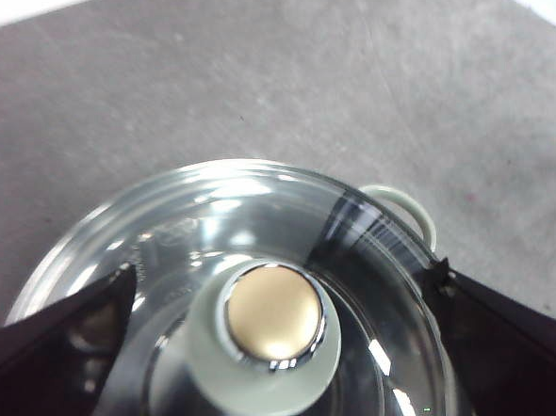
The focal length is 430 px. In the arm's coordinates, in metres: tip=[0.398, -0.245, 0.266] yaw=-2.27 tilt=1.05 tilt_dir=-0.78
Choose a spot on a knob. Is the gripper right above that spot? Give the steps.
Knob: at (273, 317)
Where the gripper would land: (264, 343)
Error right in the picture ≈ 0.004 m
Error up in the picture ≈ 0.011 m
Picture right, in the arm's axes = (cos(yaw), sin(yaw)) = (cos(-2.27), sin(-2.27)) = (-0.644, -0.765)
Picture up, in the arm's axes = (-sin(yaw), cos(yaw)) = (0.765, -0.644)
Move = error right × picture right + error up × picture up = 0.004 × (-0.644, -0.765) + 0.011 × (0.765, -0.644) = (0.006, -0.010) m
Target = tip + move = (0.398, -0.245) + (0.006, -0.010) = (0.404, -0.255) m
Distance to move = √(0.006² + (-0.010)²) = 0.012 m
Lined up (within 0.02 m)? 0.012 < 0.02, so yes
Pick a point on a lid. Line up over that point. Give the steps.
Lid: at (220, 209)
Where the gripper would land: (264, 343)
Error right in the picture ≈ -0.027 m
Error up in the picture ≈ 0.117 m
Picture right, in the arm's axes = (cos(yaw), sin(yaw)) = (cos(-2.27), sin(-2.27)) = (-0.644, -0.765)
Picture up, in the arm's axes = (-sin(yaw), cos(yaw)) = (0.765, -0.644)
Move = error right × picture right + error up × picture up = -0.027 × (-0.644, -0.765) + 0.117 × (0.765, -0.644) = (0.107, -0.055) m
Target = tip + move = (0.398, -0.245) + (0.107, -0.055) = (0.505, -0.300) m
Distance to move = √(0.107² + (-0.055)²) = 0.120 m
Already lined up (within 0.02 m)? 0.120 ≥ 0.02, so no
